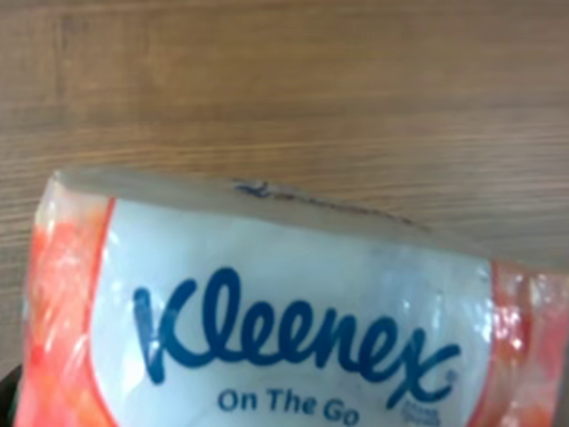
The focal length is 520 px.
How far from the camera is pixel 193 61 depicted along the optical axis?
0.234 metres

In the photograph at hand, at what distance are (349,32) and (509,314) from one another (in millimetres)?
225

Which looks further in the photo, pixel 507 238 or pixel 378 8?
pixel 507 238

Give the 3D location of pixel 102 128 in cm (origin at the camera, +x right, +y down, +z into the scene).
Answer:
(-8.1, -3.8, 22.3)

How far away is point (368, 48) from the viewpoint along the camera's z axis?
25.8 cm

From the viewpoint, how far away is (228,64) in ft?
0.783

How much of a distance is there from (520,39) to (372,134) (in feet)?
0.327

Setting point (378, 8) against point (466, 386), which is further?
point (378, 8)

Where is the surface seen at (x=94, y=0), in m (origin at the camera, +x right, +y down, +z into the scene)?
(-0.085, -0.095, 0.221)

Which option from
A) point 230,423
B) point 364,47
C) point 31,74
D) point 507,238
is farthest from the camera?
point 507,238

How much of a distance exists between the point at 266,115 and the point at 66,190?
0.661ft

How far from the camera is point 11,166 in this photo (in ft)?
0.697

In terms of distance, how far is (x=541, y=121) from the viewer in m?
0.287

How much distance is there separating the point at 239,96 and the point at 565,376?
0.754 ft

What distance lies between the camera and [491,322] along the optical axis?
2.06 inches

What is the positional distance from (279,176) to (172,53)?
7.5cm

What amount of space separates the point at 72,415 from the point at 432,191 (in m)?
0.243

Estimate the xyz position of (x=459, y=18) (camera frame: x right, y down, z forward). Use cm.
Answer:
(8.9, -10.0, 27.2)

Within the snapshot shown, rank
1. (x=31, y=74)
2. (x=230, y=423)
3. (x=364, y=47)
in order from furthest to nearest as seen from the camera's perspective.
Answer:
(x=364, y=47), (x=31, y=74), (x=230, y=423)

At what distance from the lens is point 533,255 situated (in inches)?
11.30

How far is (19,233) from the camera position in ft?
0.702

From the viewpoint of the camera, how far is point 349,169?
0.256 meters
